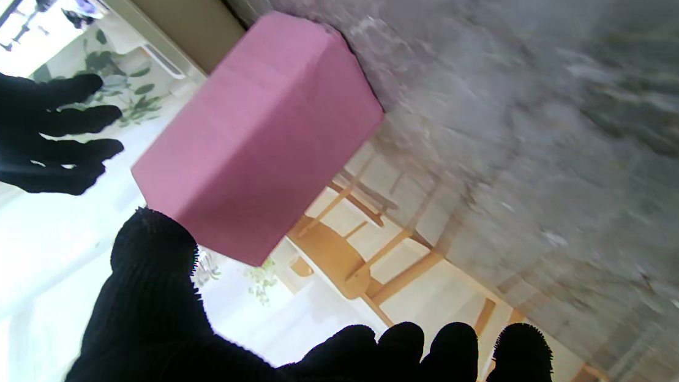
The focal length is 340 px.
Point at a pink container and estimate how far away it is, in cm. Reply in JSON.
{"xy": [244, 159], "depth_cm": 13.4}
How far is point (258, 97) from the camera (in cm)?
13.5
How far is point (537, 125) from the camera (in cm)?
9.9
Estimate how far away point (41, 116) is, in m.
0.27
